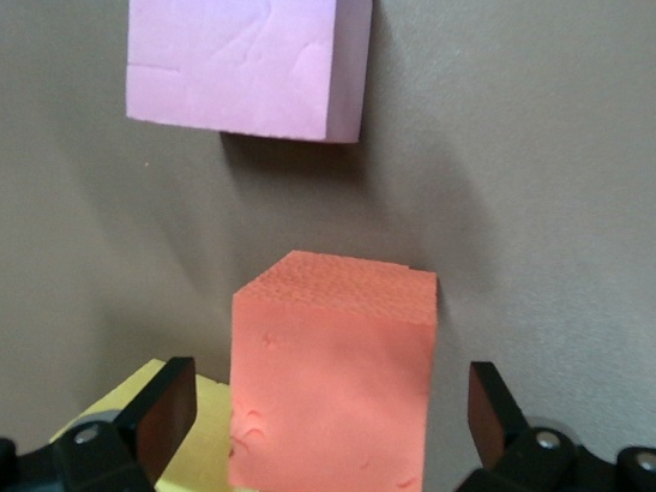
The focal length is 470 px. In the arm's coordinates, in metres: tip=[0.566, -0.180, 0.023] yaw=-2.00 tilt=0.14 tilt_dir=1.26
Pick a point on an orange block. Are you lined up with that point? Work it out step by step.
Orange block: at (332, 384)
Spot straight below the gripper: (333, 385)
Error right in the picture: about 0.006 m
Error up in the picture: about 0.015 m
Picture right, in the arm's axes = (cos(yaw), sin(yaw)) = (cos(-2.00), sin(-2.00)) = (-0.416, -0.909)
Picture up, in the arm's axes = (-sin(yaw), cos(yaw)) = (0.909, -0.416)
Move = error right * picture right + error up * picture up = 0.006 * (-0.416, -0.909) + 0.015 * (0.909, -0.416) = (0.011, -0.012) m
New position = tip + move = (0.566, -0.180) + (0.011, -0.012) = (0.577, -0.192) m
Distance to move = sqrt(0.011^2 + (-0.012)^2) = 0.016 m
Lined up (within 0.02 m)? 0.016 < 0.02, so yes
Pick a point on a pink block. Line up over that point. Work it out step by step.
Pink block: at (244, 23)
Spot straight below the gripper: (333, 385)
Error right in the picture: about -0.015 m
Error up in the picture: about 0.116 m
Picture right, in the arm's axes = (cos(yaw), sin(yaw)) = (cos(-2.00), sin(-2.00)) = (-0.416, -0.909)
Picture up, in the arm's axes = (-sin(yaw), cos(yaw)) = (0.909, -0.416)
Move = error right * picture right + error up * picture up = -0.015 * (-0.416, -0.909) + 0.116 * (0.909, -0.416) = (0.112, -0.035) m
New position = tip + move = (0.566, -0.180) + (0.112, -0.035) = (0.678, -0.215) m
Distance to move = sqrt(0.112^2 + (-0.035)^2) = 0.117 m
Lined up before the move (within 0.02 m)? 0.117 >= 0.02, so no
